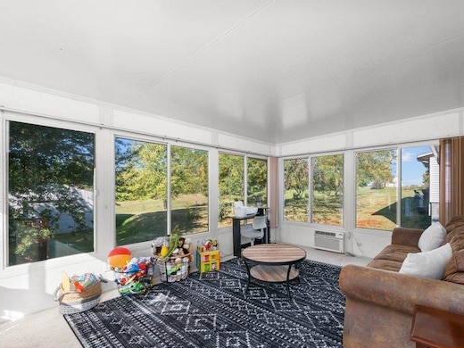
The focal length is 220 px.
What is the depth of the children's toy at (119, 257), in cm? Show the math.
Opposite edges: (107, 257), (132, 257)
Actual span ≈ 31.0 cm
Apparent span = 132 - 107 = 25 px
Distance = focal length · actual span / apparent span = 220 · 31.0 / 25 = 272.8 cm
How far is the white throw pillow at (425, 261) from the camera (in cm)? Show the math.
Opposite edges: (403, 261), (449, 261)
Actual span ≈ 32.6 cm
Apparent span = 449 - 403 = 46 px
Distance = focal length · actual span / apparent span = 220 · 32.6 / 46 = 155.9 cm
